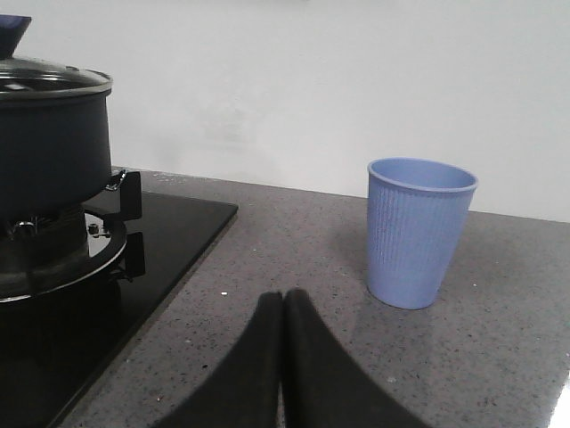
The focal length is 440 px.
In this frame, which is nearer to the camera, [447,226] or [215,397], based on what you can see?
[215,397]

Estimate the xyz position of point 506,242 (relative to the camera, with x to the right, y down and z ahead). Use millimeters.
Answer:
(245, 43, 484)

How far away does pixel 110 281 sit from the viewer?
351mm

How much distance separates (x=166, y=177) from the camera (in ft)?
1.99

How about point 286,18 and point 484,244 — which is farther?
point 286,18

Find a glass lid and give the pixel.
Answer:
(49, 78)

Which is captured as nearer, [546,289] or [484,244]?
[546,289]

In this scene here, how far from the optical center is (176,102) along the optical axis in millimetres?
590

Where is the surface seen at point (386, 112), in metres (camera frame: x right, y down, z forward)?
(0.131, -0.113, 0.549)

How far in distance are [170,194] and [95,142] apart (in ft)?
0.69

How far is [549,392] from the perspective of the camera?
27.8 centimetres

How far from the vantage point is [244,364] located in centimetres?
7.7

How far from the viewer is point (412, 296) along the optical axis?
0.34 m

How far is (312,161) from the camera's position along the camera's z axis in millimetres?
589

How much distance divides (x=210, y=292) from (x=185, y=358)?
0.252 feet

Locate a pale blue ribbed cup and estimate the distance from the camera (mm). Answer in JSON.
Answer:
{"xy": [417, 233], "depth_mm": 313}

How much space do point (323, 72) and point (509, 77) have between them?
0.21 m

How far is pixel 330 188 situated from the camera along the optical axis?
59.8 centimetres

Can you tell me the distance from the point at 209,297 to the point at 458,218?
19.7cm
